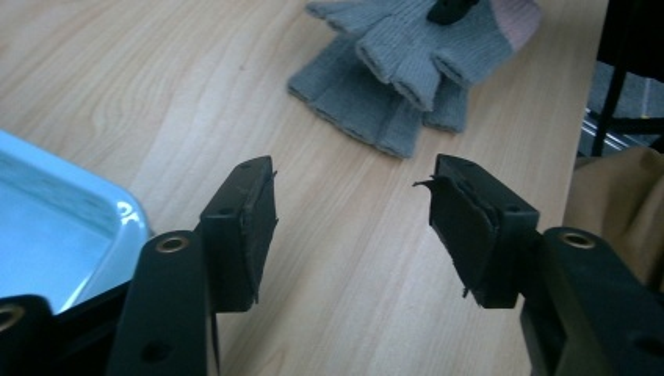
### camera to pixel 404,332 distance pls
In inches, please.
7.1 inches, roughly.

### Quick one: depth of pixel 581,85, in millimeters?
275 millimeters or so.

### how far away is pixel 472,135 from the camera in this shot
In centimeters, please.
Maybe 23.6 centimeters.

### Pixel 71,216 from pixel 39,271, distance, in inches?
They're about 1.1 inches apart.

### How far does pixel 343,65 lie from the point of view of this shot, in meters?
Roughly 0.230 meters from the viewpoint.

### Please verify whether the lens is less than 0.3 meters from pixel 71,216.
Yep.

